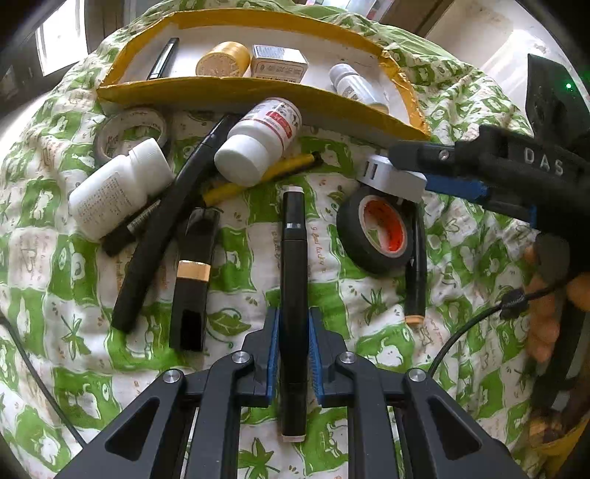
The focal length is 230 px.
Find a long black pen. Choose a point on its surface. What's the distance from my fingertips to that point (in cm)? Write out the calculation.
Where the fingertips would meet: at (291, 312), depth ≈ 13.1 cm
Long black pen: at (294, 333), depth ≈ 10.2 cm
Ahead = object depth - fingertip depth = 10.2 - 13.1 = -2.9 cm
Right of the fingertips ≈ 0.1 cm
Down from the fingertips ≈ 0.3 cm
Total distance = √(ahead² + right² + down²) = √((-2.9)² + 0.1² + 0.3²) = 2.9 cm
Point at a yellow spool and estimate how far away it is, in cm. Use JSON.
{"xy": [216, 65], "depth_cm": 12.2}
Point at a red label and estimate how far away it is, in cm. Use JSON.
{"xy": [275, 115], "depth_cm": 11.5}
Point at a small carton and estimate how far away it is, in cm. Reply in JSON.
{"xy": [271, 62], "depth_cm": 13.5}
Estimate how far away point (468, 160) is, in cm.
7.9
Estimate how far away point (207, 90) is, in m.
0.117
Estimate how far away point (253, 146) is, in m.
0.109
